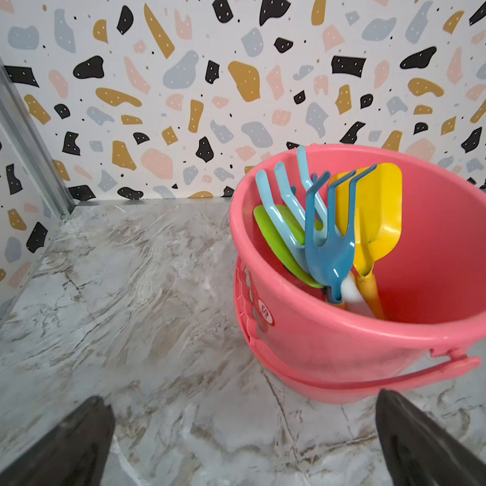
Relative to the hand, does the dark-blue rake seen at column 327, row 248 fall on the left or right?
Right.
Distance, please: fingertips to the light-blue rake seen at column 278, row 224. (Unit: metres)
About 0.159 m.
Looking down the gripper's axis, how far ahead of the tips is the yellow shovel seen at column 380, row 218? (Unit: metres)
About 0.161 m.
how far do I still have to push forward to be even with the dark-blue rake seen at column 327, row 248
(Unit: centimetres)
About 13.8 cm.
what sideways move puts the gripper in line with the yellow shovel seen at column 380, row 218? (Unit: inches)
4.7 in right.
